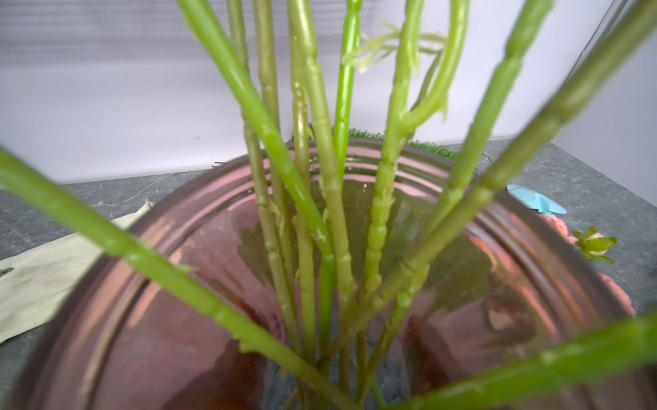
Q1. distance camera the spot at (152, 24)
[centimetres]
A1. 32.8 cm.

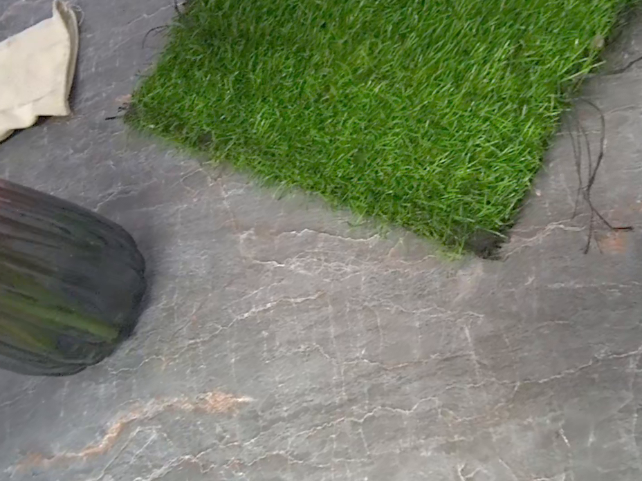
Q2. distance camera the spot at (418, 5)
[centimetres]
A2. 31.4 cm.

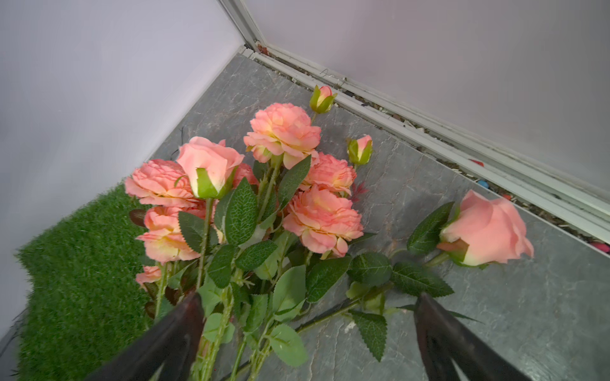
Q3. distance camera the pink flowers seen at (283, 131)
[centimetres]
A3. 19.0 cm.

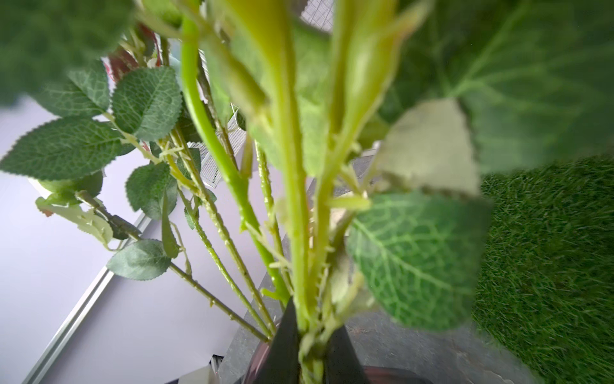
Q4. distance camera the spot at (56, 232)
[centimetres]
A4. 51.9 cm.

